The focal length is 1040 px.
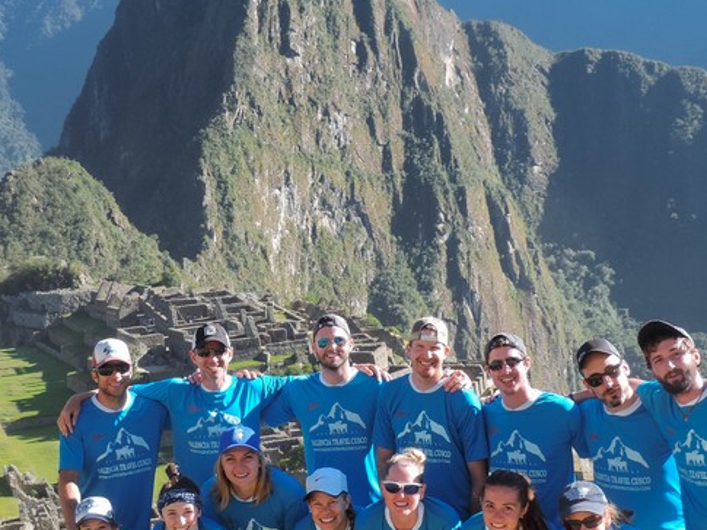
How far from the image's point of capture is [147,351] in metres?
39.5

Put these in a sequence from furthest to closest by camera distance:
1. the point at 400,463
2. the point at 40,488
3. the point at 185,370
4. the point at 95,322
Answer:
the point at 95,322
the point at 185,370
the point at 40,488
the point at 400,463

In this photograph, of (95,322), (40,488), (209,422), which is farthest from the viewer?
(95,322)

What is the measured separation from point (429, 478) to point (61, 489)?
107 inches

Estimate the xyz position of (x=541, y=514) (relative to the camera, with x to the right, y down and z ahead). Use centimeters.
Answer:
(117, 156, 654)

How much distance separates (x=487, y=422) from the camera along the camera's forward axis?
288 inches

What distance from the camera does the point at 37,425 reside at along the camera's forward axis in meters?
33.9

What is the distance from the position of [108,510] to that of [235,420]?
3.94 feet

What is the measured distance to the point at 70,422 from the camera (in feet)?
25.3

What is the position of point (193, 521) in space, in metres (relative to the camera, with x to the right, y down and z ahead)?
(-1.06, 1.70, 6.80)

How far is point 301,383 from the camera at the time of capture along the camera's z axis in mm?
7818

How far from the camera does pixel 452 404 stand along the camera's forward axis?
24.1ft

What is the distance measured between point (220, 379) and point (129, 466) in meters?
0.95

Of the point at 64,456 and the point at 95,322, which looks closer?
the point at 64,456

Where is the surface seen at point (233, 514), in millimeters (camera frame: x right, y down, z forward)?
(-836, 1749, 7219)

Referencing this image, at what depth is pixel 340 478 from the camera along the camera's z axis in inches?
265

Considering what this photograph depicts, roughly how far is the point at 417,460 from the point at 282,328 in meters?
36.4

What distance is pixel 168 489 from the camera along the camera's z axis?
701 centimetres

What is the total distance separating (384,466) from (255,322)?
121ft

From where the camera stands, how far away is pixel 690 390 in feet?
22.6

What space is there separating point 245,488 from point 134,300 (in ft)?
140

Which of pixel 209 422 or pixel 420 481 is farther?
pixel 209 422
